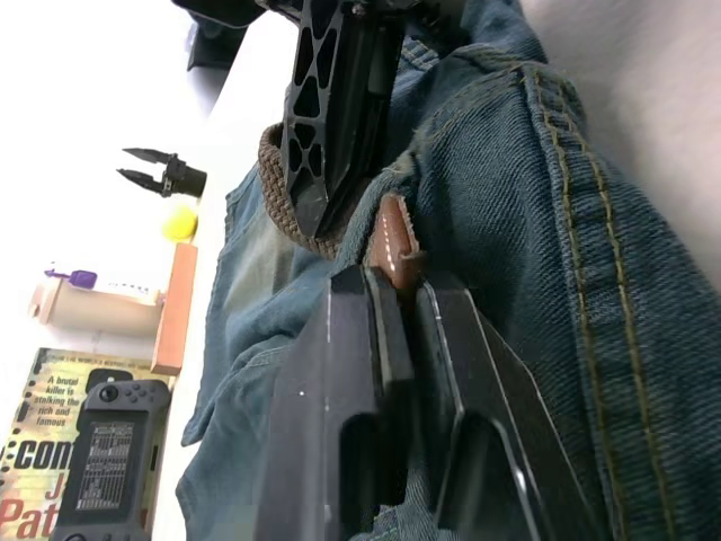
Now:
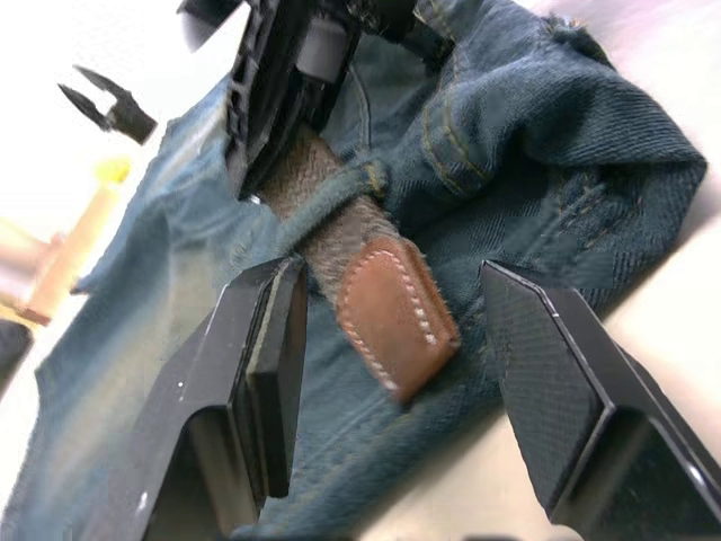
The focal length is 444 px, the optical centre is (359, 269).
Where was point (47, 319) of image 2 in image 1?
[174, 370]
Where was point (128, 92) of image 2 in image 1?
[174, 155]
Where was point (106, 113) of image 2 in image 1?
[161, 179]
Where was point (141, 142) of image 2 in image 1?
[199, 196]
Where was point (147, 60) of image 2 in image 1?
[178, 122]
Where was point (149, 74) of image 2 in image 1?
[184, 134]
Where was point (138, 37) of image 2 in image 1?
[165, 105]
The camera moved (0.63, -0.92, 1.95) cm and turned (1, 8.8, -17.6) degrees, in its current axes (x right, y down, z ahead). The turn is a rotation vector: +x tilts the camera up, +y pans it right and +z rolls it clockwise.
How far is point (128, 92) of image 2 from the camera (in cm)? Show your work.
Same point in image 1: (174, 155)
Lens distortion: small
Without the rotation = (174, 155) rotated by (-1, -8.8, 17.6) degrees = (137, 90)
Parallax in x = 137 - 128 = 9 px, too small to triangulate
Depth ≈ 69.1 cm
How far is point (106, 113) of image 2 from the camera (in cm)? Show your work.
Same point in image 1: (161, 179)
Lens distortion: small
Without the rotation = (161, 179) rotated by (-1, -8.8, 17.6) degrees = (114, 109)
Parallax in x = 114 - 106 = 8 px, too small to triangulate
Depth ≈ 69.2 cm
